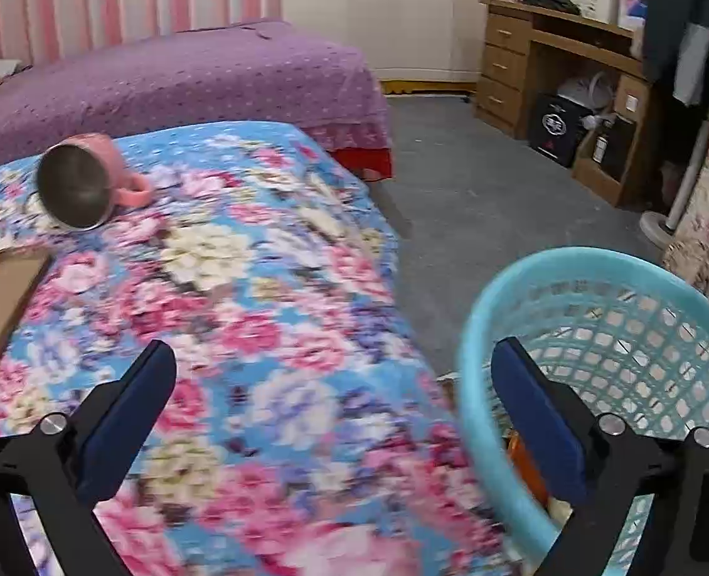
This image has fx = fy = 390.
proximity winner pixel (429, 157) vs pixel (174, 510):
Pixel (174, 510).
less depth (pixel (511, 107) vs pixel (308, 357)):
Pixel (308, 357).
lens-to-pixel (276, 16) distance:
6.8ft.
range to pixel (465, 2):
6.7ft.
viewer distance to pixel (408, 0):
6.4ft.
